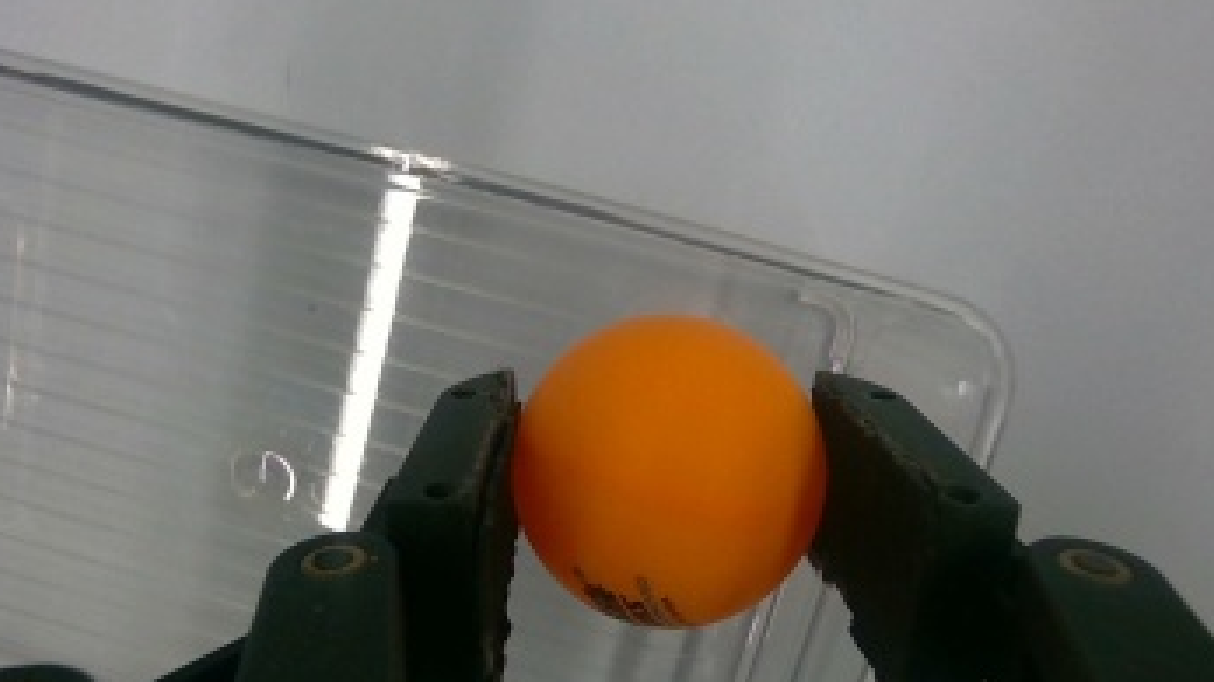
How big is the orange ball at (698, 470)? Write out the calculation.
Real size ≈ 3.5 cm
Opposite edges: (512, 470), (823, 470)
Size in pixels = 823 - 512 = 311 px
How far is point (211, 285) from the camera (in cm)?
18.6
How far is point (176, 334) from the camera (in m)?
0.190
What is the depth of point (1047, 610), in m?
0.061
